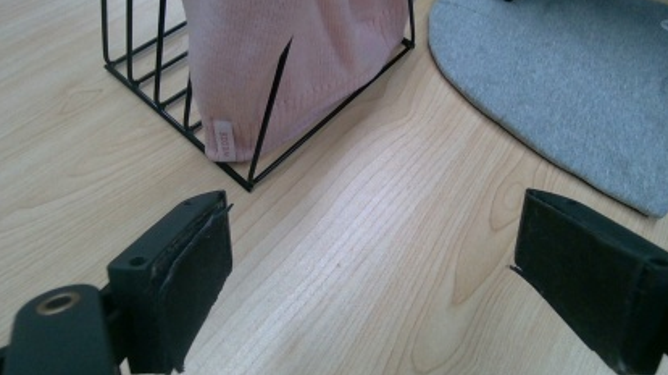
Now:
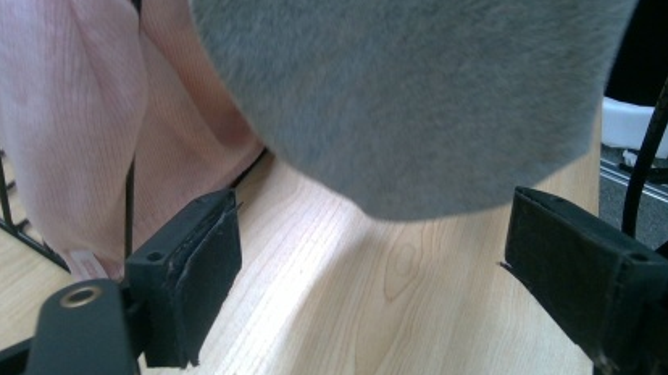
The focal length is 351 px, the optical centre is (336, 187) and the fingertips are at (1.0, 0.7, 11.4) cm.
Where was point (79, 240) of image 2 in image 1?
[226, 108]
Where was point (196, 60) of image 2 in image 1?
out of view
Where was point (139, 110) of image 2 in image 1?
out of view
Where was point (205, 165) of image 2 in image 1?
[342, 59]
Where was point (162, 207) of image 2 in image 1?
[295, 95]
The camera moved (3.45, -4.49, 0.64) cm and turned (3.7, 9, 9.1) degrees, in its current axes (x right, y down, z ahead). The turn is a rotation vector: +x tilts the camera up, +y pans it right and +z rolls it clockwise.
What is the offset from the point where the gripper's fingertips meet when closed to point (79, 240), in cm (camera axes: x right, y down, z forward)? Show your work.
Same point in image 1: (226, 108)
Lens distortion: small
With the camera's turn undone = (226, 108) rotated by (-3.7, -9, -9.1) degrees = (153, 151)
Shift in y = 151 - 240 = -89 px
Pixels from centre = 151 - 187 = -36 px
Depth = (focal length * move down - pixels from centre * move ahead) / shift = (351 * (-4.49) - (-36) * 0.64) / (-89) = (-1575.99 - (-23.04)) / (-89) = -1552.95 / (-89) = 17.4 cm
Right of the camera = (x - centre x) * depth / focal length = (79 - 336) * 17.4 / 351 = -12.7 cm
Down from the camera = (y - centre y) * depth / focal length = (240 - 187) * 17.4 / 351 = 2.6 cm
Offset = (right, down, depth) - fingertips = (-12.7, 2.6, 17.4) - (1.0, 0.7, 11.4) = (-13.7, 1.9, 6.0) cm
If I closed now, would that point be between the fingertips? no
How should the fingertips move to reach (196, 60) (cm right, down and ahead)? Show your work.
Same point in image 1: out of view, so can't triangulate
Estimated depth: about 17.2 cm
Right of the camera = (x - centre x) * depth / focal length = (196 - 336) * 17.2 / 351 = -6.9 cm
Down from the camera = (y - centre y) * depth / focal length = (60 - 187) * 17.2 / 351 = -6.2 cm
Offset = (right, down, depth) - fingertips = (-6.9, -6.2, 17.2) - (1.0, 0.7, 11.4) = (-7.9, -6.9, 5.8) cm
If I closed now, would that point be between the fingertips? no
